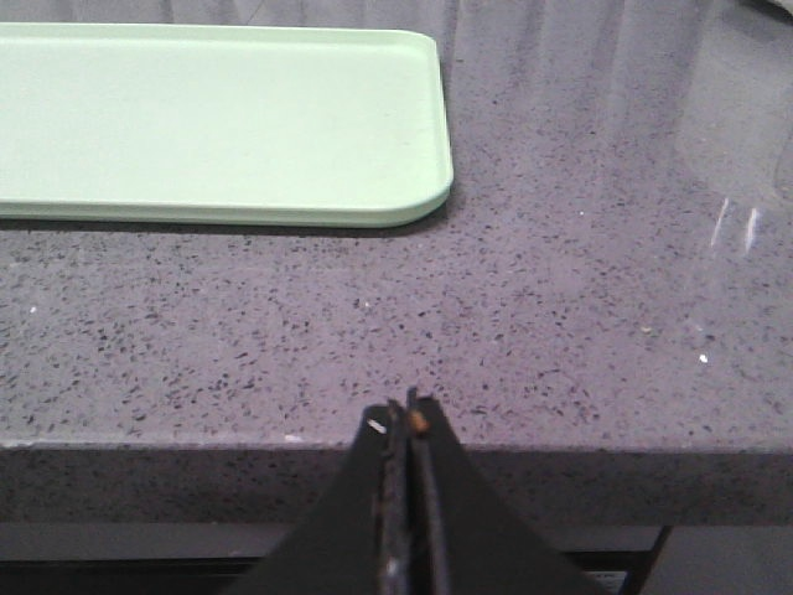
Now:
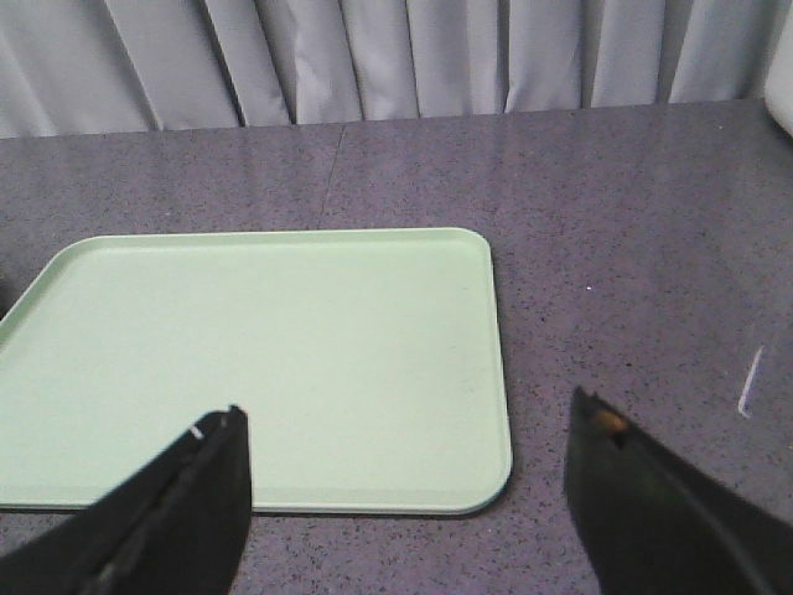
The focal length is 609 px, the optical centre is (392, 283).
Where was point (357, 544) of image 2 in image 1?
[246, 255]
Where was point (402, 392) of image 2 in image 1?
[321, 142]
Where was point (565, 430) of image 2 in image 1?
[519, 175]
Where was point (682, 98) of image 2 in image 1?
out of view
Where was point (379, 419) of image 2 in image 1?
[290, 160]
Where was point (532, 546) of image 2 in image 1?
[474, 257]
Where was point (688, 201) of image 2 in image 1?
[653, 37]
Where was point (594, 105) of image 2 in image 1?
out of view
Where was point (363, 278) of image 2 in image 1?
[285, 65]
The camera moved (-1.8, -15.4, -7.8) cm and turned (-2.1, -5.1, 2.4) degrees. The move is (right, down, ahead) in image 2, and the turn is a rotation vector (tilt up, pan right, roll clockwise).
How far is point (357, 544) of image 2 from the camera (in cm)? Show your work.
Same point in image 1: (246, 255)
Lens distortion: small
Corrected for the turn = (246, 255) rotated by (2.1, 5.1, -2.4) degrees = (301, 238)
Disparity in y = 238 - 544 = -306 px
Pixels from centre = 238 - 283 = -45 px
Depth = (focal length * move down - pixels from centre * move ahead) / disparity = (609 * (-15.4) - (-45) * (-7.8)) / (-306) = (-9378.6 - 351) / (-306) = -9729.6 / (-306) = 31.8 cm
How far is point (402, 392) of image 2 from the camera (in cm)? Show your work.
Same point in image 1: (321, 142)
Lens distortion: small
Corrected for the turn = (321, 142) rotated by (2.1, 5.1, -2.4) degrees = (369, 121)
Disparity in y = 121 - 392 = -271 px
Pixels from centre = 121 - 283 = -162 px
Depth = (focal length * move down - pixels from centre * move ahead) / disparity = (609 * (-15.4) - (-162) * (-7.8)) / (-271) = (-9378.6 - 1263.6) / (-271) = -10642.2 / (-271) = 39.3 cm
